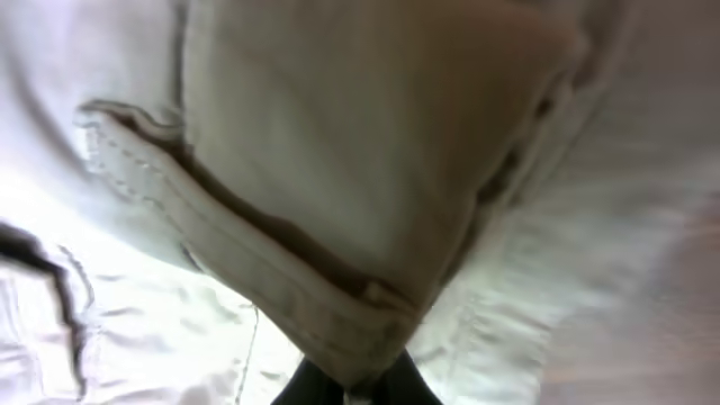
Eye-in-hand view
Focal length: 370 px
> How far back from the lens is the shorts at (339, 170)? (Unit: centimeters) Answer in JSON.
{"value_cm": 9.8}
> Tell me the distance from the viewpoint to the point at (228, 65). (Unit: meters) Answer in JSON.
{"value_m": 0.093}
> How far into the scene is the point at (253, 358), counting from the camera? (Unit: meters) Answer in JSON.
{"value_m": 0.133}
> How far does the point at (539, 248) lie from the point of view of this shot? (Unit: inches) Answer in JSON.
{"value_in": 4.2}
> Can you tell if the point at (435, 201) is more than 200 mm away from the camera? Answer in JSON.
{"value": false}
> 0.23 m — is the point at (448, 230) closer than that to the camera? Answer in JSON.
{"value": true}
